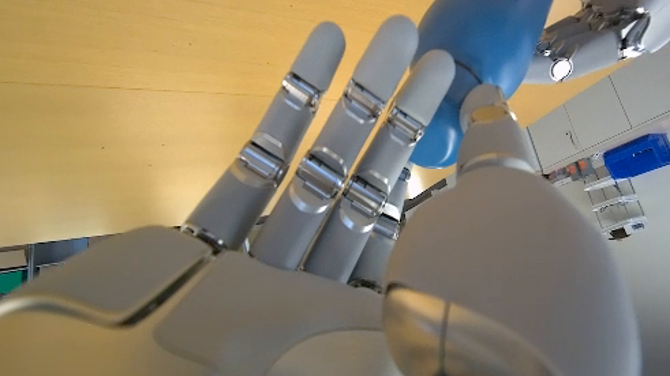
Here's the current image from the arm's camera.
Tell me how far into the scene the surface at (650, 112) sits, measured from the camera. Report lengths in meters. Answer: From the look of it, the surface at (650, 112) is 2.24 meters from the camera.
Which is nearer in depth, the surface at (573, 108) or the surface at (420, 2)? Answer: In the comparison between the surface at (573, 108) and the surface at (420, 2), the closer to the camera is the surface at (420, 2).
What's the range from the camera to the surface at (201, 299)? Report lengths in meters. Answer: The range from the camera to the surface at (201, 299) is 0.06 meters.
